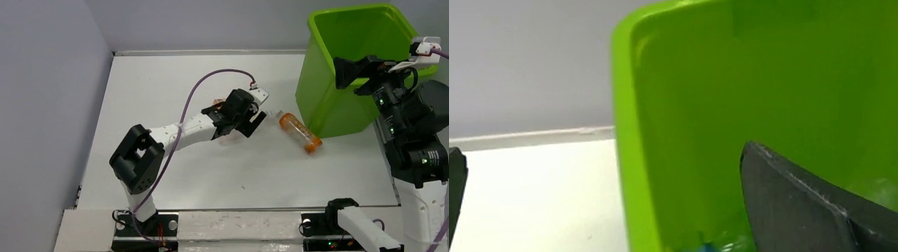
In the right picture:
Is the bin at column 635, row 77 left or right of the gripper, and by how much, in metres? right by 0.019 m
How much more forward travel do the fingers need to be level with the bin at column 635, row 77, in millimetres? 164 mm
